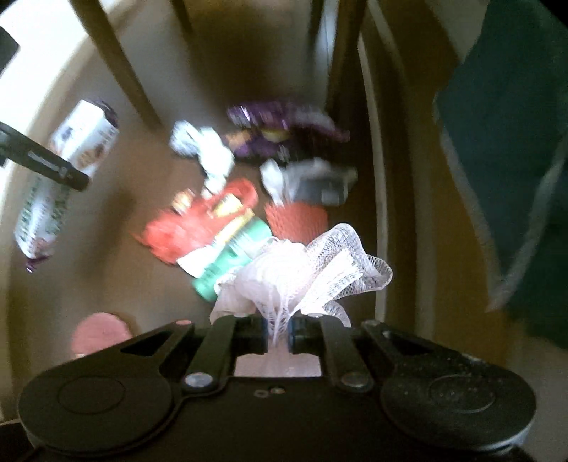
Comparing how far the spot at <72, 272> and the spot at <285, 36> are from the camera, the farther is the spot at <285, 36>.
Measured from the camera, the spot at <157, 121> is 19.9 inches away.
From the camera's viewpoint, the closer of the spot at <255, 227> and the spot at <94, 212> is the spot at <255, 227>.
